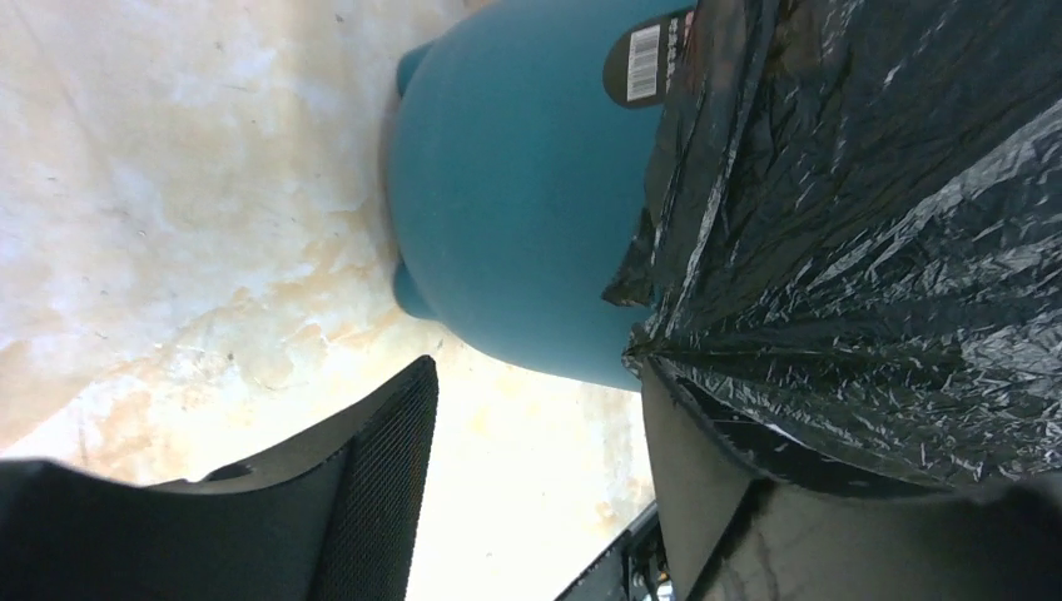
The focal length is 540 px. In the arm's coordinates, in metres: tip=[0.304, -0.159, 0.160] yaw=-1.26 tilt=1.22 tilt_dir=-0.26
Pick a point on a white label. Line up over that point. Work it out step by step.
White label: pixel (643, 56)
Spot straight below the gripper: (260, 352)
Offset right in the picture: about 0.032 m
Offset up in the picture: about 0.096 m
Picture right, in the arm's axes = (cos(yaw), sin(yaw)) = (cos(-1.26), sin(-1.26)) = (0.306, -0.952)
Picture up, in the arm's axes = (-sin(yaw), cos(yaw)) = (0.952, 0.306)
Move = offset right * picture right + offset up * picture up = 0.032 * (0.306, -0.952) + 0.096 * (0.952, 0.306) = (0.101, -0.001) m
Target = tip + move = (0.304, -0.159) + (0.101, -0.001) = (0.405, -0.160) m
Length of the move = sqrt(0.101^2 + (-0.001)^2) = 0.101 m
Lined up to begin with (within 0.02 m)? 0.101 >= 0.02, so no
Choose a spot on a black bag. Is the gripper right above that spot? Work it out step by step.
Black bag: pixel (842, 263)
Spot straight below the gripper: (260, 352)
Offset right in the picture: about 0.018 m
Offset up in the picture: about 0.027 m
Picture right, in the arm's axes = (cos(yaw), sin(yaw)) = (cos(-1.26), sin(-1.26)) = (0.306, -0.952)
Picture up, in the arm's axes = (-sin(yaw), cos(yaw)) = (0.952, 0.306)
Move = offset right * picture right + offset up * picture up = 0.018 * (0.306, -0.952) + 0.027 * (0.952, 0.306) = (0.031, -0.009) m
Target = tip + move = (0.304, -0.159) + (0.031, -0.009) = (0.335, -0.168) m
Length of the move = sqrt(0.031^2 + (-0.009)^2) = 0.032 m
Lined up (within 0.02 m)? 0.032 >= 0.02, so no
